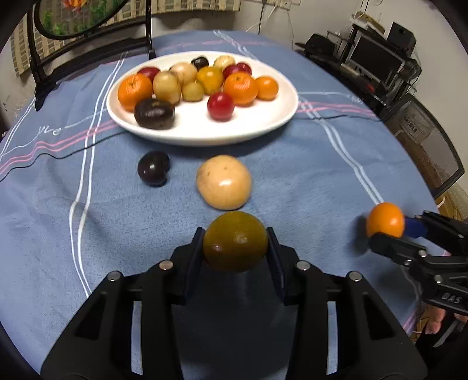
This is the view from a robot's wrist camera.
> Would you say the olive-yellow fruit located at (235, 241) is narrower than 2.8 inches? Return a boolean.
True
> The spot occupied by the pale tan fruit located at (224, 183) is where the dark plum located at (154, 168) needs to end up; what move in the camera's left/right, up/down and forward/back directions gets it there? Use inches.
Right: 2.4 inches, down: 0.5 inches and back: 0.4 inches.
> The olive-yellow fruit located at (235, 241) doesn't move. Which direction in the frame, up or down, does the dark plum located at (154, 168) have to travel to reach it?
Down.
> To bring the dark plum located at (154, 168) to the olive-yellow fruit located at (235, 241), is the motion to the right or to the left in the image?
Right.
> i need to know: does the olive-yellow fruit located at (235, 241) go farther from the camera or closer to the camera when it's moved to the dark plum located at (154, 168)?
Farther.
